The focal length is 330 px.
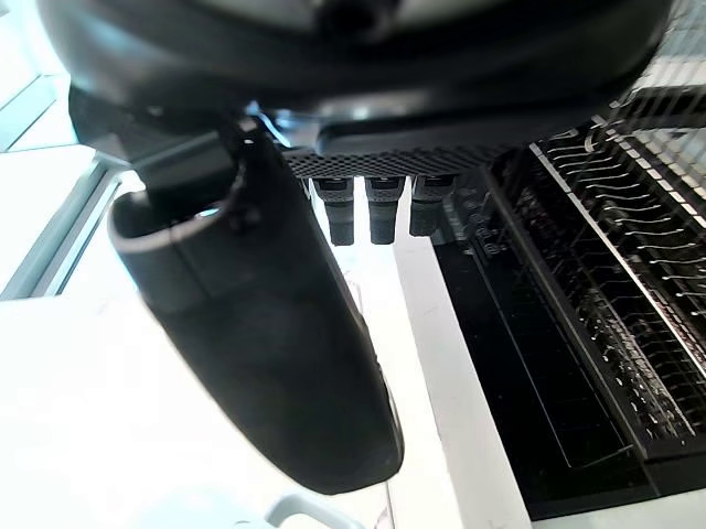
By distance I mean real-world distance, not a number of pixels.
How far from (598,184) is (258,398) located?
498 millimetres

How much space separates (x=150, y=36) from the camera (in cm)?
4.2

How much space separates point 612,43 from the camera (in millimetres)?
44

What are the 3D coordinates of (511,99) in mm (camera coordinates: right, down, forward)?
(23, -26, 50)

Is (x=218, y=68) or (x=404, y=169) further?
(x=404, y=169)

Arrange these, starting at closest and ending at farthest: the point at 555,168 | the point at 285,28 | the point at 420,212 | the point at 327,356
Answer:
the point at 285,28
the point at 327,356
the point at 420,212
the point at 555,168

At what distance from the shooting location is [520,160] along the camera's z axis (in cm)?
47.8

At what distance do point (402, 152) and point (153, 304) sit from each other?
0.183ft

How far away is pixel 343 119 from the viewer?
5.4 cm

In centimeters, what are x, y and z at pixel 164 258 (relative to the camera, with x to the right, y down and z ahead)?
(-2.9, -0.2, 4.9)

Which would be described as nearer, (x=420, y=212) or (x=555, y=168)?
(x=420, y=212)

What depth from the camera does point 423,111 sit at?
2.04 inches

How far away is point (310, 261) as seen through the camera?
0.057 meters

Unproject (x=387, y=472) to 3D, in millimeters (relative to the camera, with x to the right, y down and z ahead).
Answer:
(7, 48, 79)

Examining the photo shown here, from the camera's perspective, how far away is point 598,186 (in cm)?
41.8

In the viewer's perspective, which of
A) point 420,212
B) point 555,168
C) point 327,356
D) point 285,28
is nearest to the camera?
point 285,28

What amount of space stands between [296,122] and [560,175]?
19.25 inches

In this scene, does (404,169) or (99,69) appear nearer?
(99,69)

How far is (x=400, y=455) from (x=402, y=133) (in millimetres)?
73

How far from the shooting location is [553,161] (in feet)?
1.510

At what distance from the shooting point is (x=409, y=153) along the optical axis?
72 millimetres

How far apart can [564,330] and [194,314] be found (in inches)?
12.51
